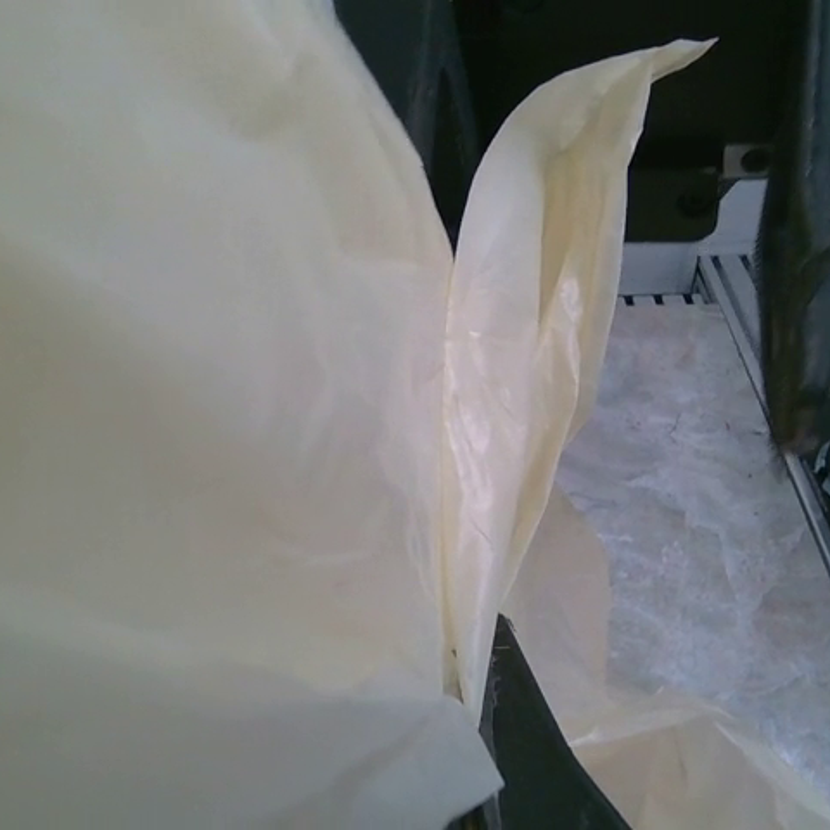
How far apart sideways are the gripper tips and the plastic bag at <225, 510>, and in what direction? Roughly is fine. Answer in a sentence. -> The lateral offset of the plastic bag at <225, 510> from the gripper fingertips is 44mm to the left.
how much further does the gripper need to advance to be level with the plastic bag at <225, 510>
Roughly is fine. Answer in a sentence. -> Counting only the direction the gripper points, the plastic bag at <225, 510> is ahead of the jaw tips by 32mm.
